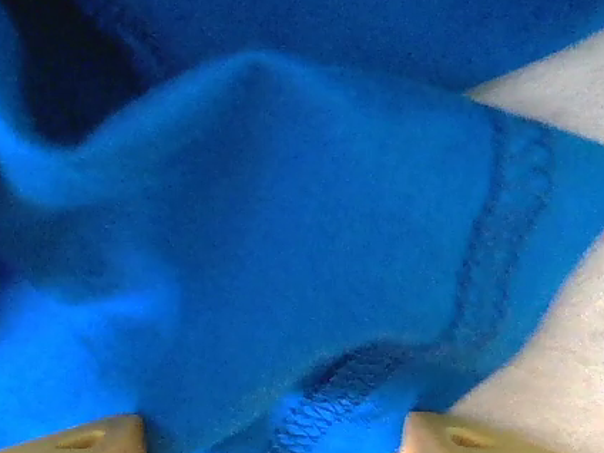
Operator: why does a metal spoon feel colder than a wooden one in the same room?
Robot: metal conducts heat away from your hand faster than wood does.
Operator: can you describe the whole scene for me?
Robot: a rumpled piece of bright blue cloth fills most of the view, with folds and some stitched seams showing. it's lying on a pale, off-white surface that shows on the right. the tips of a gripper poke in at the bottom edge.
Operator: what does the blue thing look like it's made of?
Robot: it looks like soft, stitched fabric.
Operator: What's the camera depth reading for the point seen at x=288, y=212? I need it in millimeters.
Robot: Approx. 80 mm.
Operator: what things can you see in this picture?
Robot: blue cloth, a pale surface, two gripper tips
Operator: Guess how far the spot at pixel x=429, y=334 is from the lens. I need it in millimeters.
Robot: Approx. 79 mm.
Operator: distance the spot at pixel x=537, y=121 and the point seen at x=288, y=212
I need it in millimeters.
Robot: Approx. 34 mm.
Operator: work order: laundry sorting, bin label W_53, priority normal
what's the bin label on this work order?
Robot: W_53
